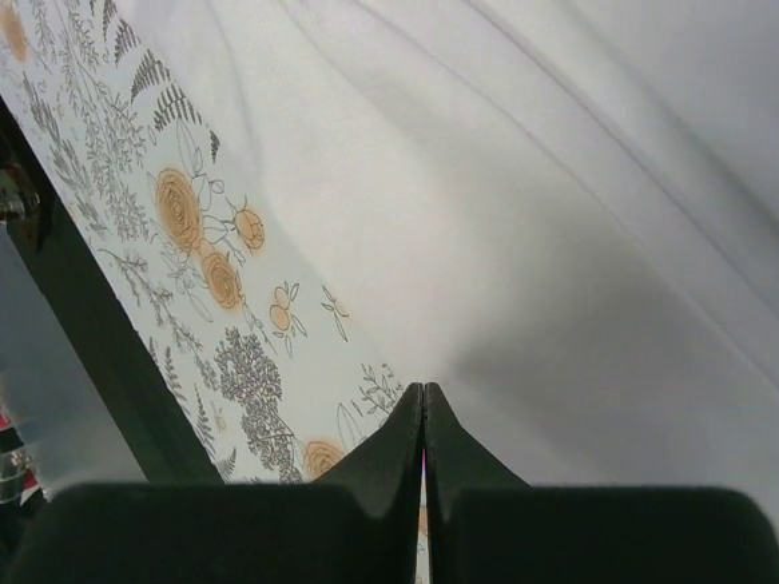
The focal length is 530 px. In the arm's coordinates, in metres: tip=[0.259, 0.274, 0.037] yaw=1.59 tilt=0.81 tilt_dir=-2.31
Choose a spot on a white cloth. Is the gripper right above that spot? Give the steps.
White cloth: pixel (609, 313)
Where the gripper would land: (463, 369)
Error right in the image ~ 0.043 m
Error up in the image ~ 0.027 m
Image right, in the arm's axes = (cos(yaw), sin(yaw)) = (cos(1.59), sin(1.59)) = (-0.019, 1.000)
Image up, in the arm's axes = (-sin(yaw), cos(yaw)) = (-1.000, -0.019)
Move = error right * image right + error up * image up = 0.043 * (-0.019, 1.000) + 0.027 * (-1.000, -0.019) = (-0.028, 0.042) m
Target = tip + move = (0.259, 0.274) + (-0.028, 0.042) = (0.231, 0.316) m
Length of the move = sqrt((-0.028)**2 + 0.042**2) = 0.050 m
Lined up (within 0.02 m)? 0.050 >= 0.02, so no
